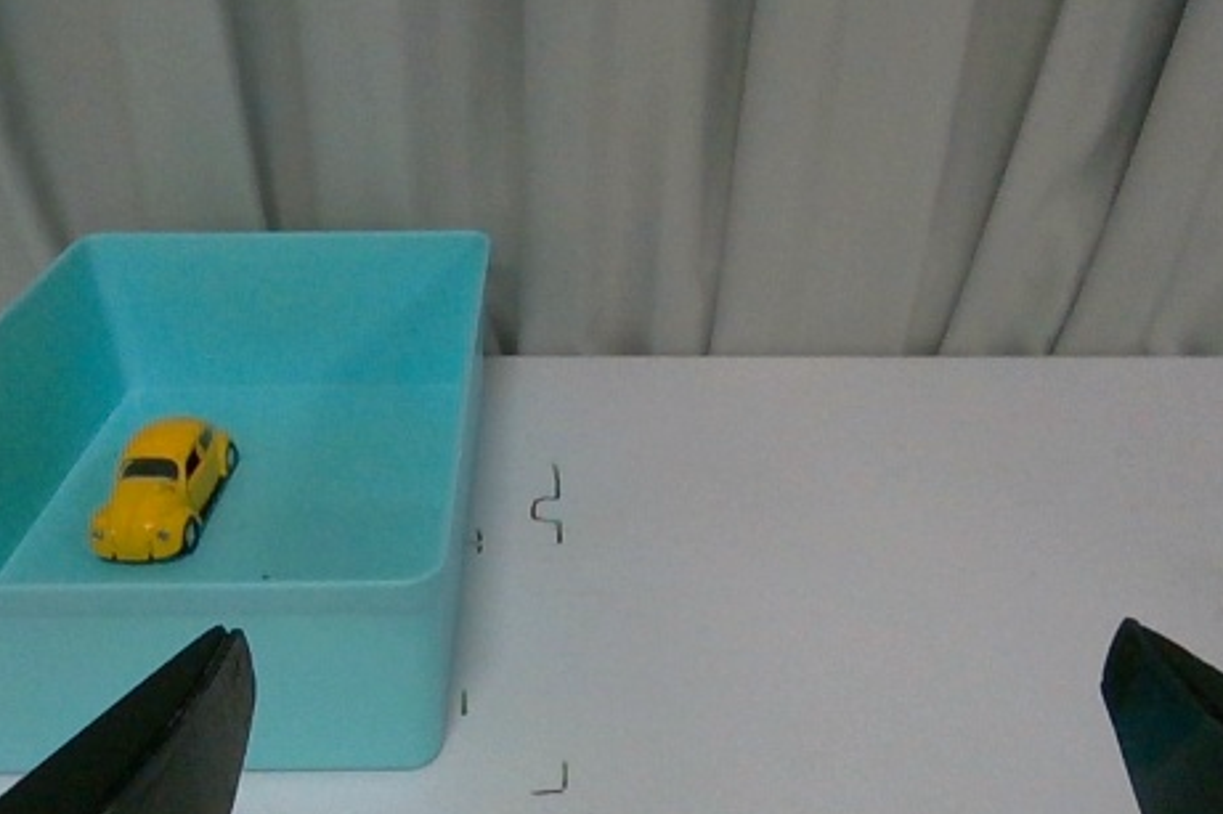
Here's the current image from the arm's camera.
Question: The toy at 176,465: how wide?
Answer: 0.046 metres

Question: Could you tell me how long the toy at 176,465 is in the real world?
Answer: 0.077 metres

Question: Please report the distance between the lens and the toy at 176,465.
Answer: 0.509 metres

